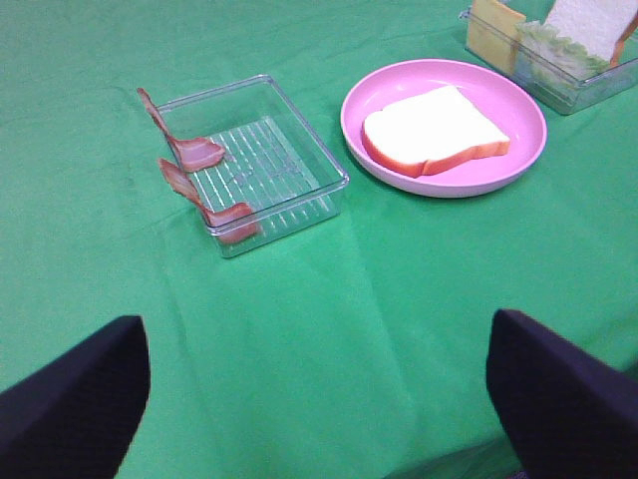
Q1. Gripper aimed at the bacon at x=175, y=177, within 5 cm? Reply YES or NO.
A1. NO.

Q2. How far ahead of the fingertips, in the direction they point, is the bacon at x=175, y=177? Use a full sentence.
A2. Along the tool axis, the bacon at x=175, y=177 sits beyond the tool tip by 28.1 cm.

